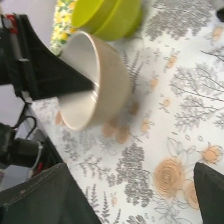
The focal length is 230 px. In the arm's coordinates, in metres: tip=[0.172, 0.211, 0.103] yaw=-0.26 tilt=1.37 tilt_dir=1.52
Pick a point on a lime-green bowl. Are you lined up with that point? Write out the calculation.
Lime-green bowl: at (112, 13)
Spot straight below the gripper: (207, 188)
Offset right in the image ≈ -0.077 m
Offset up in the image ≈ 0.248 m
Image right, in the arm's axes = (cos(yaw), sin(yaw)) = (cos(-0.26), sin(-0.26)) = (0.966, -0.257)
Image up, in the arm's axes = (-sin(yaw), cos(yaw)) = (0.257, 0.966)
Move = offset right × image right + offset up × image up = -0.077 × (0.966, -0.257) + 0.248 × (0.257, 0.966) = (-0.011, 0.259) m
Goal = tip + move = (0.172, 0.211) + (-0.011, 0.259) = (0.161, 0.470) m
Distance to move = √((-0.011)² + 0.259²) = 0.259 m
Lined up (within 0.02 m)? 0.259 ≥ 0.02, so no
